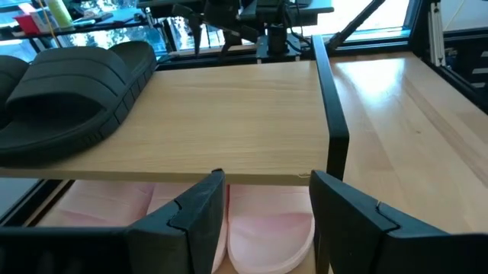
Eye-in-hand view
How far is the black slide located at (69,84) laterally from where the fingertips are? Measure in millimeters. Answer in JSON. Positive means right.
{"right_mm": -168}
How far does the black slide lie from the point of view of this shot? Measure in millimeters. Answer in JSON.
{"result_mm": 218}
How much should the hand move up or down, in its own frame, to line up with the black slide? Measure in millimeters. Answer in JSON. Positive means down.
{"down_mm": -28}
